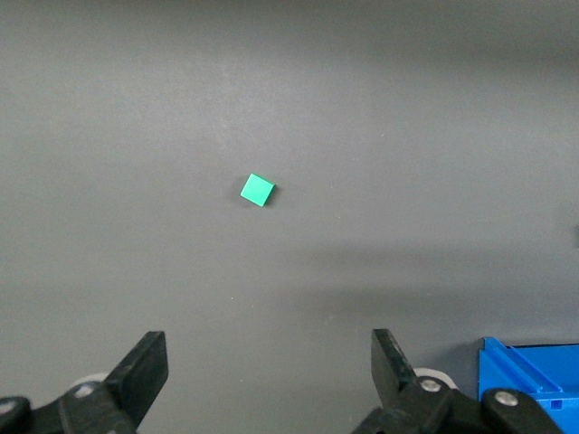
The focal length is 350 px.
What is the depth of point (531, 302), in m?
0.547
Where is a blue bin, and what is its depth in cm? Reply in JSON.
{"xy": [534, 371], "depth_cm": 47.1}
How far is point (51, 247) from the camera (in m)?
0.550
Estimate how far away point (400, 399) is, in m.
0.103
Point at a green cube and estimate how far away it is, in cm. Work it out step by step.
Location: (258, 190)
Edge pixels: (245, 183), (269, 196)
Apparent span = √((269 - 245)² + (196 - 183)²) = 27 px
Real span ≈ 3.9 cm
Depth = focal length × real span / apparent span = 350 × 3.9 / 27 = 50.6 cm
